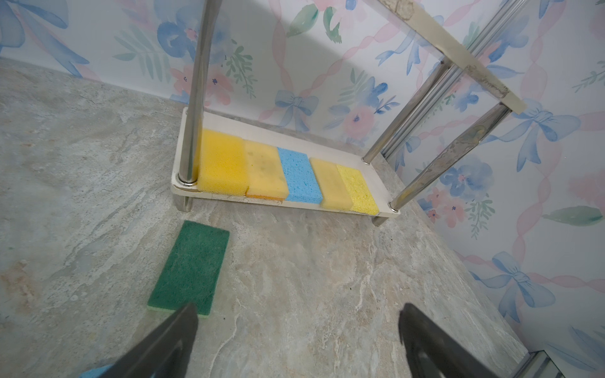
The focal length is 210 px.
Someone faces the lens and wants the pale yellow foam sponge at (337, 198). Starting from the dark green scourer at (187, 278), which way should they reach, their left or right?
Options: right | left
left
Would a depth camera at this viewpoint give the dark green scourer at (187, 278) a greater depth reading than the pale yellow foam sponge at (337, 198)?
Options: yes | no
no
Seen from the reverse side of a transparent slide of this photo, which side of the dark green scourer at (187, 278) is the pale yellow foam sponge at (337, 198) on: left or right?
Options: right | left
left
